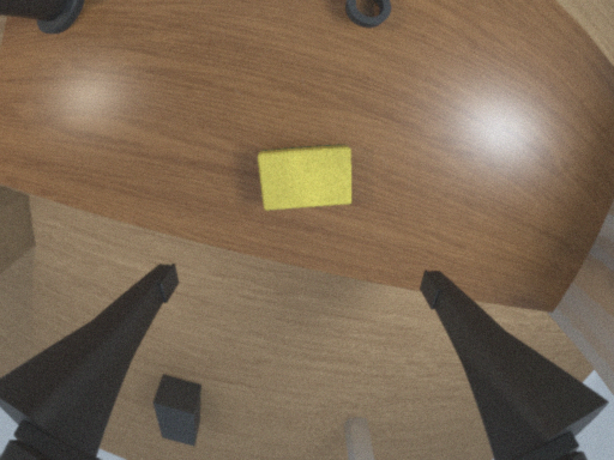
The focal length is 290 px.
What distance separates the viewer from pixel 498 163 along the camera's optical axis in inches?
13.57

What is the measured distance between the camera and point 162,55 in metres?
0.271

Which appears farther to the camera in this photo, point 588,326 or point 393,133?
point 588,326

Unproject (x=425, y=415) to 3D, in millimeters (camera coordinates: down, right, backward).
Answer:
(1473, 939, -1828)

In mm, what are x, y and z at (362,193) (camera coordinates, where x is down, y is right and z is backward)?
(-46, 71, -359)

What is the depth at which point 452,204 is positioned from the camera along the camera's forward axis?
0.370 metres

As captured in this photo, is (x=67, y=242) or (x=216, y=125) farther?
(x=67, y=242)

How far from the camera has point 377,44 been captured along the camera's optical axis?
280 mm

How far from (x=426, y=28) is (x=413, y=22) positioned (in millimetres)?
18

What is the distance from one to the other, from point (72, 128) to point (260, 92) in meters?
0.279

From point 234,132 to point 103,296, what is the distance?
1384 mm

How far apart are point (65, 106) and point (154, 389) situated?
1927 millimetres

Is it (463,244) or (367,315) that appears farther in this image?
(367,315)

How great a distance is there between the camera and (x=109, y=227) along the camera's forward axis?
1.042 metres

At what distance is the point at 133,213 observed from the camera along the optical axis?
35.6cm

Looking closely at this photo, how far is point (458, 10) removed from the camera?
0.254 meters

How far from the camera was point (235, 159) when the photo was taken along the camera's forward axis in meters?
0.334
